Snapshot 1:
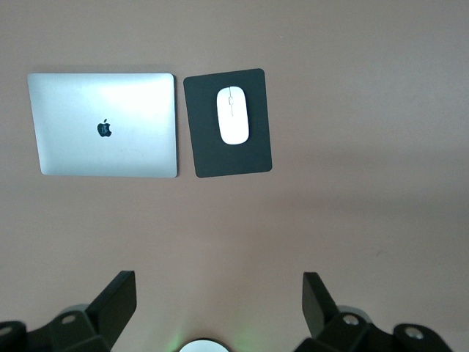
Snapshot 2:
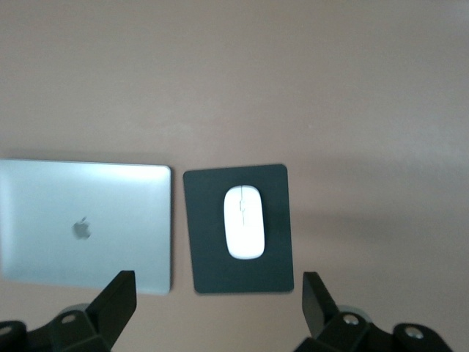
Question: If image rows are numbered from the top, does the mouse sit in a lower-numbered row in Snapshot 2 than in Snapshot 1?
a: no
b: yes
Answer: a: no

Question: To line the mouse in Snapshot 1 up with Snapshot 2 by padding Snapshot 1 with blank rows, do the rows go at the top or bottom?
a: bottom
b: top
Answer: b: top

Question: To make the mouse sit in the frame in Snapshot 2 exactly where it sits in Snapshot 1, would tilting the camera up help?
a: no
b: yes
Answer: a: no

